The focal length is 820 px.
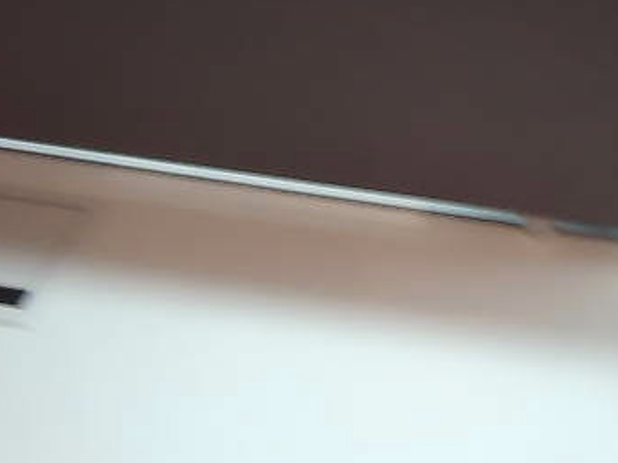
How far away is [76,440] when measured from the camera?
47.0cm

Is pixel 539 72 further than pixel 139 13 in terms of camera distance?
No

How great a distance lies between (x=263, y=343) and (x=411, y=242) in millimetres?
130

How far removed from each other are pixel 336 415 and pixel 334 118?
0.626 feet

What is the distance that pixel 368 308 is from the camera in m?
0.528

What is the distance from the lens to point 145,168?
2.078ft

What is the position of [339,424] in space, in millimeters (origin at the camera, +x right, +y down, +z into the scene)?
(18, 111, 468)

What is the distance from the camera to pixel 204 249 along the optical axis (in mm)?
572

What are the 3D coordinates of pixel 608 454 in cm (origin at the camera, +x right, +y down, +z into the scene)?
(16.8, 12.6, 44.4)

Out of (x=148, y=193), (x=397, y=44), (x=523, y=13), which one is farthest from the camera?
(x=148, y=193)

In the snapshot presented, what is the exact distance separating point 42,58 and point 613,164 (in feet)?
1.236

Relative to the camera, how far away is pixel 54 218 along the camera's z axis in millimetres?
598

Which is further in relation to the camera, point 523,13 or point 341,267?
point 341,267

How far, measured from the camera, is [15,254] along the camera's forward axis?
57.5 cm

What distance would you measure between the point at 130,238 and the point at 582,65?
32.1cm

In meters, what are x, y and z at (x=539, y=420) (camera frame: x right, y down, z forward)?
(0.133, 0.110, 0.463)

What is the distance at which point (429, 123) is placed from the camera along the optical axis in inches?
20.43

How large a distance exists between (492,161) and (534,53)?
8.7 cm

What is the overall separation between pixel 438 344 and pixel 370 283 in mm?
66

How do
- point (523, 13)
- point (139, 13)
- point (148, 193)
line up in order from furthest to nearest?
point (148, 193)
point (139, 13)
point (523, 13)

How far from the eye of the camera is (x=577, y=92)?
474 mm

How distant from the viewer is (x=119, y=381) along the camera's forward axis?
498mm

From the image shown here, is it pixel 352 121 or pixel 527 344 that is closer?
pixel 527 344
